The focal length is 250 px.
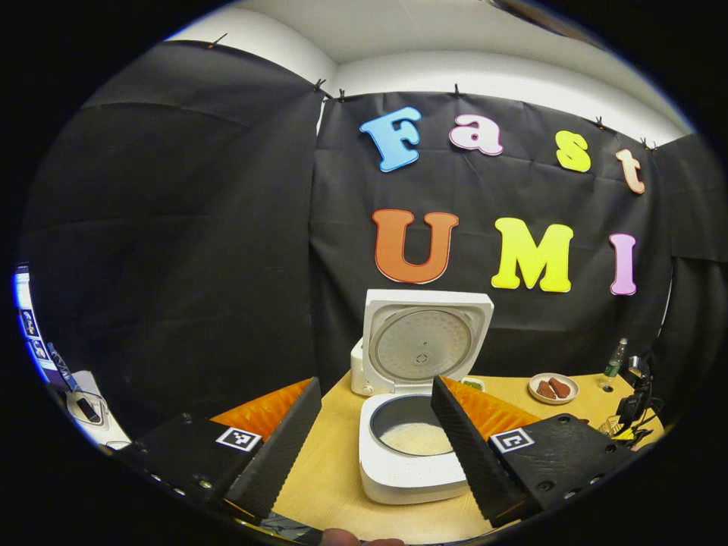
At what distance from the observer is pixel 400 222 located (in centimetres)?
87.9

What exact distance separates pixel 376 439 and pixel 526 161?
109.7cm

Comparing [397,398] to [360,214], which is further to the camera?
[360,214]

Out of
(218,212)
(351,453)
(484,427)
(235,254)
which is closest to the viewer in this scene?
(484,427)

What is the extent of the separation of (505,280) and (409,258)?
374mm

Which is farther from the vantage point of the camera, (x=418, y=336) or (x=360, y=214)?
(x=360, y=214)

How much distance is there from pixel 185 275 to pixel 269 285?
309mm

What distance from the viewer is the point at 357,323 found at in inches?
36.85

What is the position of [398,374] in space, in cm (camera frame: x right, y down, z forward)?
(6.8, 23.6, 45.5)

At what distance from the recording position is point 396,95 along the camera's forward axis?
31.90 inches

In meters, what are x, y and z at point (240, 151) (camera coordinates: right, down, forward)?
(-0.410, -0.445, 0.621)

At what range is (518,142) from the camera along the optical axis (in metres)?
0.695

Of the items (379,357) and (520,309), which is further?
(520,309)

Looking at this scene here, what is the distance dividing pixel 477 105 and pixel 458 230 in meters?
0.668

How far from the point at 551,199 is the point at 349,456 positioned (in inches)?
44.69

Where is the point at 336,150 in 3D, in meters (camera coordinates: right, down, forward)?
(-0.128, -0.588, 0.905)

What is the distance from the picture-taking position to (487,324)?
39.4cm

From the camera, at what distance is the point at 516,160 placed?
71.7 cm

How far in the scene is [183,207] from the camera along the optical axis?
51.9 centimetres

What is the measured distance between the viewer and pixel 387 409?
0.401m

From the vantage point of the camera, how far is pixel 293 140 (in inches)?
30.69

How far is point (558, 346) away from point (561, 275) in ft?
1.089

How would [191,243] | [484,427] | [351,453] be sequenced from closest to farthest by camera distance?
[484,427] → [351,453] → [191,243]
